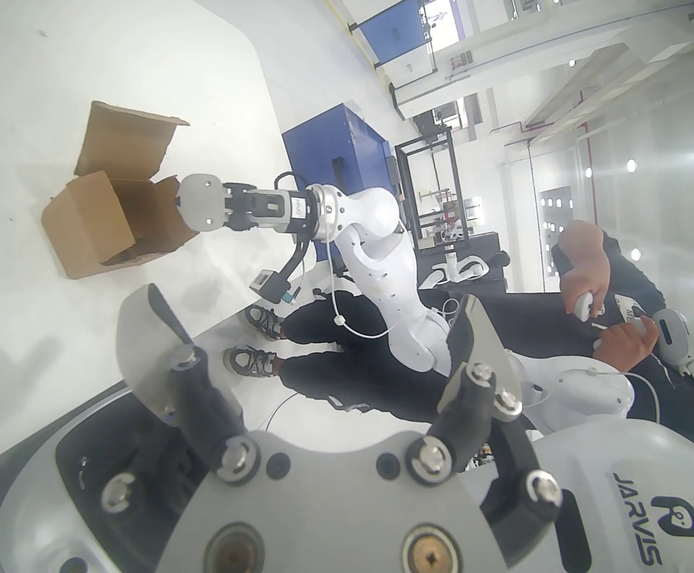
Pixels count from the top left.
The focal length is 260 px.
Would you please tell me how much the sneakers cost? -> Sorry, the photo can't show that.
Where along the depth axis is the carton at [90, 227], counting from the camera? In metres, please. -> approx. 0.217 m
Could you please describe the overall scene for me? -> A white robot arm with a gripper reaches toward an open cardboard box on a white surface, while another gripper fills the foreground. A person in dark clothes and sneakers stands nearby holding white handheld devices. The bright indoor space around them also has a blue cabinet-like object, a dark frame and ceiling lights.
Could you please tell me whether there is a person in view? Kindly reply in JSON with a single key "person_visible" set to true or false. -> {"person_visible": true}
